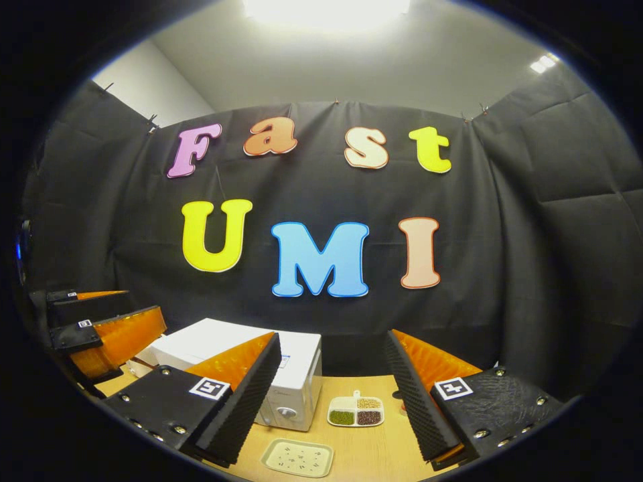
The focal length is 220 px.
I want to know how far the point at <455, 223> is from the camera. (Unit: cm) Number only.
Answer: 66.2
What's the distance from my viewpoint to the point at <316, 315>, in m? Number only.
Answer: 0.666
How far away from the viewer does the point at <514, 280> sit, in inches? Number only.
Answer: 18.2
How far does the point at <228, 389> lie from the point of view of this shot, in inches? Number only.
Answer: 2.5
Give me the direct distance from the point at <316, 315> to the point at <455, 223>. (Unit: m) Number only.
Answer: 0.619
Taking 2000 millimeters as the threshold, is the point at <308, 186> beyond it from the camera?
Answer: no
